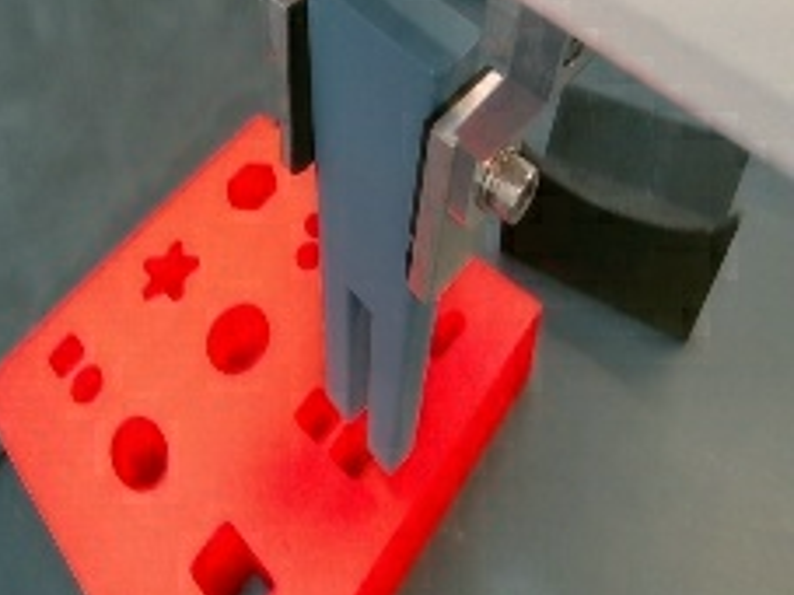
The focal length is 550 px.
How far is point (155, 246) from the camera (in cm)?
35.4
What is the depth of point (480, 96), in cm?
10.8
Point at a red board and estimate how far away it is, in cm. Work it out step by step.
Position in the image: (173, 428)
Edges: (46, 319), (410, 562)
Span in the image = sqrt((410 - 46)**2 + (562 - 319)**2) = 438 px
Real span ~ 24.1 cm
Depth = focal length * real span / span in the image = 550 * 24.1 / 438 = 30.3 cm
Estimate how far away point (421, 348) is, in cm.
17.2
